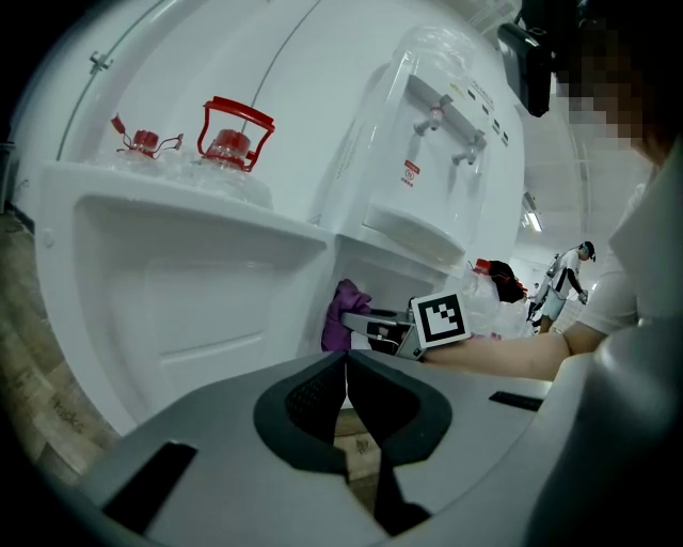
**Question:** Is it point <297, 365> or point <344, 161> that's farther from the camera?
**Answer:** point <344, 161>

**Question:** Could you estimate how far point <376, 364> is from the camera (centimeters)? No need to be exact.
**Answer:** around 8 centimeters

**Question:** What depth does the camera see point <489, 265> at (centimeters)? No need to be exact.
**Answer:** around 52 centimeters

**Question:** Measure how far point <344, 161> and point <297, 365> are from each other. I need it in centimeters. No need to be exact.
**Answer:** around 43 centimeters

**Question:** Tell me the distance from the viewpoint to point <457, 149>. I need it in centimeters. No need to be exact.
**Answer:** around 26 centimeters

